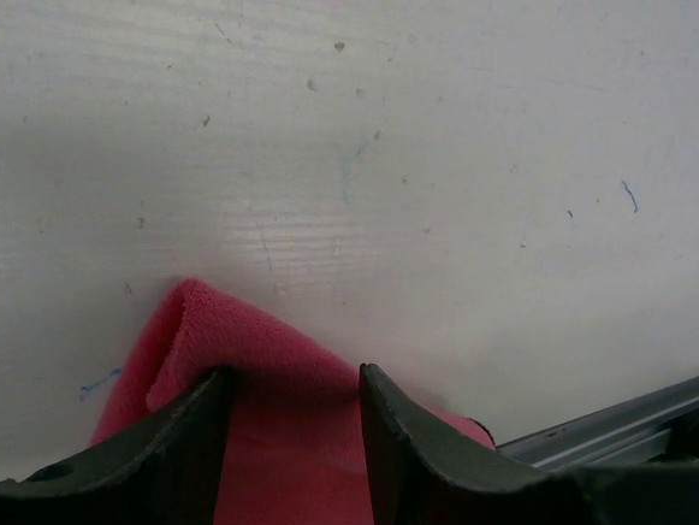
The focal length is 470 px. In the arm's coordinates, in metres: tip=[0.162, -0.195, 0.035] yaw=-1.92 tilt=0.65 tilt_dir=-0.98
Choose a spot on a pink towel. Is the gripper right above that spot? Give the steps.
Pink towel: pixel (294, 494)
Where the gripper would land: (292, 366)
Error right in the image ≈ 0.004 m
Error up in the image ≈ -0.061 m
Image right, in the arm's axes = (cos(yaw), sin(yaw)) = (cos(-1.92), sin(-1.92)) = (-0.342, -0.940)
Image up, in the arm's axes = (-sin(yaw), cos(yaw)) = (0.940, -0.342)
Move = error right * image right + error up * image up = 0.004 * (-0.342, -0.940) + (-0.061) * (0.940, -0.342) = (-0.059, 0.017) m
Goal = tip + move = (0.162, -0.195) + (-0.059, 0.017) = (0.103, -0.178) m
Length of the move = sqrt((-0.059)^2 + 0.017^2) = 0.061 m
Lined up (within 0.02 m)? 0.061 >= 0.02, so no
